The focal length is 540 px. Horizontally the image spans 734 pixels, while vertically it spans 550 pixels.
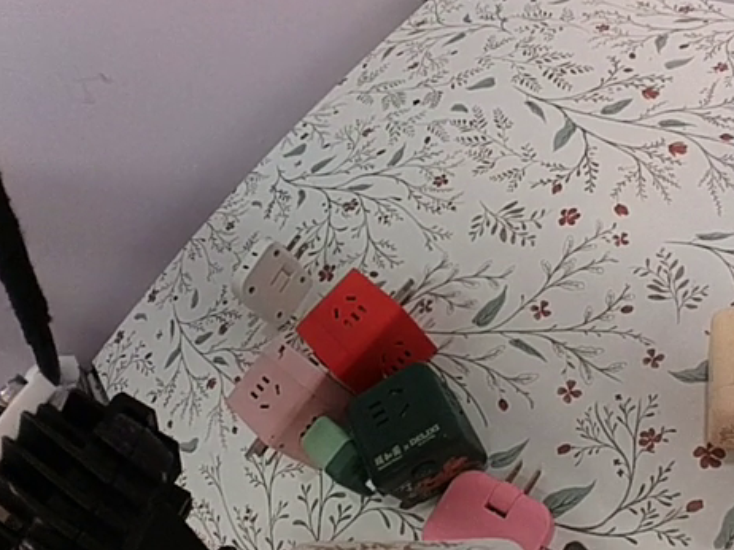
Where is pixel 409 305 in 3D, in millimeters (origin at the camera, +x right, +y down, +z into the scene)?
(31, 23, 401)

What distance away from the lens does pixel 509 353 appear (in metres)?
0.338

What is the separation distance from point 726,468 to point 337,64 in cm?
66.8

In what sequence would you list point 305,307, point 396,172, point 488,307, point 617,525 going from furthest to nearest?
point 396,172, point 305,307, point 488,307, point 617,525

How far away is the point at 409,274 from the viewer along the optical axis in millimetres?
420

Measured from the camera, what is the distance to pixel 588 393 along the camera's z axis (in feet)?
0.970

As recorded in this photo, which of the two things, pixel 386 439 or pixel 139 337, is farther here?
pixel 139 337

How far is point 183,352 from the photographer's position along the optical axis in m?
0.508

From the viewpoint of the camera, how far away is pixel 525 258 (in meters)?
0.374

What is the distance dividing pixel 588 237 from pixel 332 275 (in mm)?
213

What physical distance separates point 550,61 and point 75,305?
23.82 inches

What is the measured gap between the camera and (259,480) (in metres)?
0.377

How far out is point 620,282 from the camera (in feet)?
1.068

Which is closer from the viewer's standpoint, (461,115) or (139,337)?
(461,115)

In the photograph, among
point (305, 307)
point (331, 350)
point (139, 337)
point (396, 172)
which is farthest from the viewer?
point (139, 337)

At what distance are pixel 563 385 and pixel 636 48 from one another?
0.344 m

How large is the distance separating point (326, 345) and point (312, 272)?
150 mm

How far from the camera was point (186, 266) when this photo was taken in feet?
1.943

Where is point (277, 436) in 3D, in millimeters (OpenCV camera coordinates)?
(-56, 98, 320)

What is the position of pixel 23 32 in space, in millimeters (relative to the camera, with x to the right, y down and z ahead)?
(-367, -259, 458)

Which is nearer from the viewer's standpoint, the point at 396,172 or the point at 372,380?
the point at 372,380

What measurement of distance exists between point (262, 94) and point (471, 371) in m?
0.481

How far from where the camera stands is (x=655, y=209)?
1.119ft
